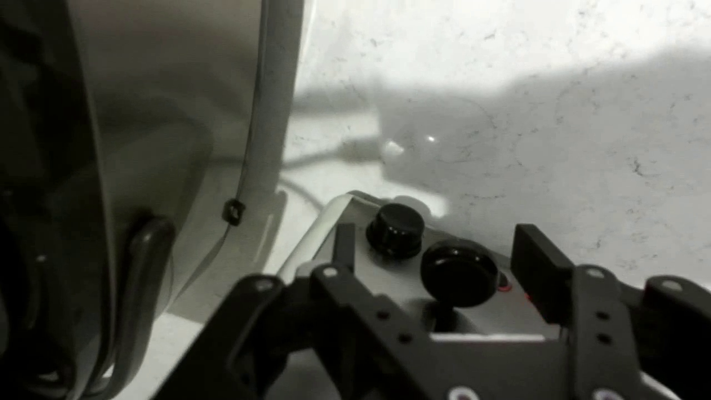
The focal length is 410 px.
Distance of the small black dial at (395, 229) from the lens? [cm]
19.5 centimeters.
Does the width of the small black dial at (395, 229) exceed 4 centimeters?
Nope.
